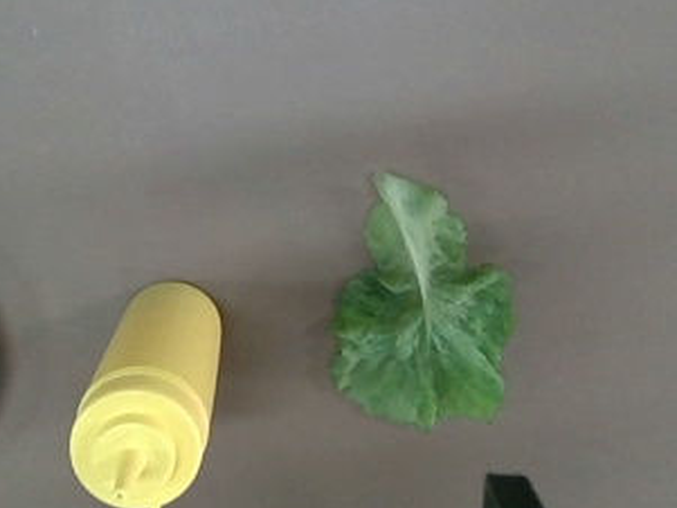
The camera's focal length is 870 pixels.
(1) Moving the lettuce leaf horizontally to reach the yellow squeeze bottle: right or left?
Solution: left
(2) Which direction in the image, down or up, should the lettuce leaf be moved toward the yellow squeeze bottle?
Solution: down
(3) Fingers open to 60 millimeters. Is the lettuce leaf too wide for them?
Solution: yes
